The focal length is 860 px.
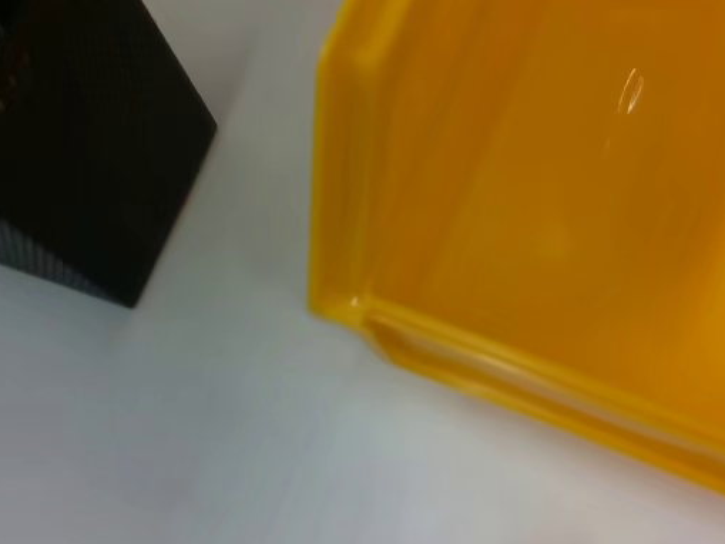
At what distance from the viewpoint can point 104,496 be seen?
10.39 inches

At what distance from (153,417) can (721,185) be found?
190 millimetres

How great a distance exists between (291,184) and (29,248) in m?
0.090

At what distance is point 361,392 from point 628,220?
0.321ft

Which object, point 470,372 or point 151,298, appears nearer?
point 470,372

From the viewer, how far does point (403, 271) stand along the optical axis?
0.806ft

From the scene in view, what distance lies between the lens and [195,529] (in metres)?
0.257

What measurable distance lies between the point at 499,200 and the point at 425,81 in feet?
0.269

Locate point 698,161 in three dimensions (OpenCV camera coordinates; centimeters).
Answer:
(10.4, -3.4, 27.2)

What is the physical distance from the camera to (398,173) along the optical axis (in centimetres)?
20.6

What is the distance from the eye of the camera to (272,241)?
285 millimetres

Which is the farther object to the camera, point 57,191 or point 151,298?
point 151,298

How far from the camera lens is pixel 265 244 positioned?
0.933 feet

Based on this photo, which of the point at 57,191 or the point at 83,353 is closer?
the point at 57,191

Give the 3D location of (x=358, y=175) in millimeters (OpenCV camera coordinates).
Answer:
(-1, -21, 190)

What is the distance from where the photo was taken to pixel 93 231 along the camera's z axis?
0.803ft

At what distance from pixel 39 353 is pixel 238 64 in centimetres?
12.1

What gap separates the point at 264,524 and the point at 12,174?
123 mm

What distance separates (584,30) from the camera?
0.291 m

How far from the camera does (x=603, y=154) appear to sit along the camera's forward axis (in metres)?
0.277

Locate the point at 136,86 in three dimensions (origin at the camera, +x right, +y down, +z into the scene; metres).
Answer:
(-0.063, -0.052, 0.242)
